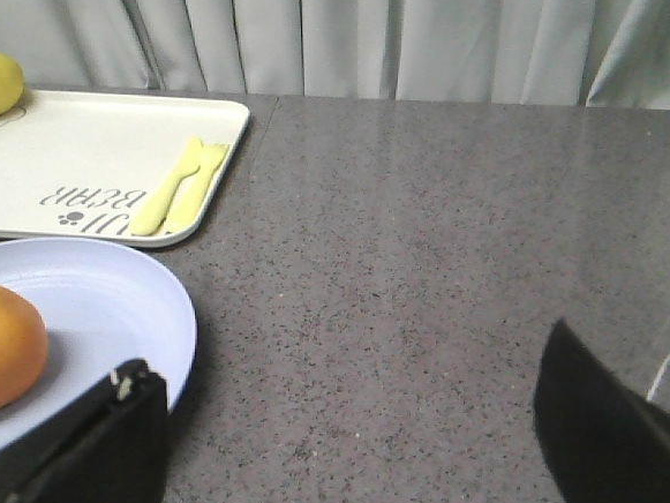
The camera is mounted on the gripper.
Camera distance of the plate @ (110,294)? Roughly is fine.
Approx. 0.39 m.
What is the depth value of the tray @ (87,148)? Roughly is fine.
Approx. 0.56 m.
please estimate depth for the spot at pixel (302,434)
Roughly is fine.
Approx. 0.31 m.
